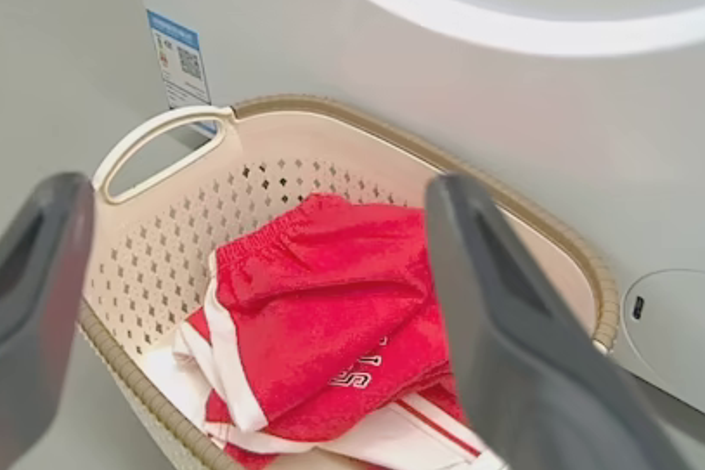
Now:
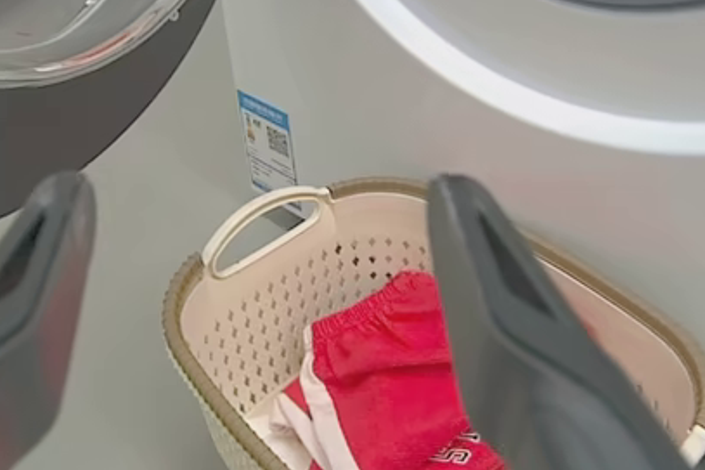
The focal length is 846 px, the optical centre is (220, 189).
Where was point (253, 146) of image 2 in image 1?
[167, 69]
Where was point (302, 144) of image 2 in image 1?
[211, 65]
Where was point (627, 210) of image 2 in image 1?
[534, 120]
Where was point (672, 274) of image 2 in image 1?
[581, 187]
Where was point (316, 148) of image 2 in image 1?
[226, 69]
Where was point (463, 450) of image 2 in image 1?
[363, 373]
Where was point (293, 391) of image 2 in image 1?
[197, 319]
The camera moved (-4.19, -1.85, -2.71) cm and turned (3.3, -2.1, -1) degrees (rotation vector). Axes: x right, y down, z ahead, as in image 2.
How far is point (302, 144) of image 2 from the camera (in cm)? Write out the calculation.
Same point in image 1: (211, 65)
Lens distortion: small
Corrected for the turn = (211, 65) rotated by (-3.3, 2.1, 1) degrees = (244, 115)
Disparity in x = 244 - 302 = -58 px
Pixels from centre = 244 - 220 = 24 px
Depth = (focal length · move right - pixels from centre · move ahead) / disparity = (846 · (-4.19) - 24 · (-2.71)) / (-58) = (-3544.74 - (-65.04)) / (-58) = -3479.7 / (-58) = 60.0 cm
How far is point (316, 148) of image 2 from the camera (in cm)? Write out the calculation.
Same point in image 1: (226, 69)
Lens distortion: small
Corrected for the turn = (226, 69) rotated by (-3.3, 2.1, 1) degrees = (259, 119)
Disparity in x = 259 - 316 = -57 px
Pixels from centre = 259 - 220 = 39 px
Depth = (focal length · move right - pixels from centre · move ahead) / disparity = (846 · (-4.19) - 39 · (-2.71)) / (-57) = (-3544.74 - (-105.69)) / (-57) = -3439.05 / (-57) = 60.3 cm
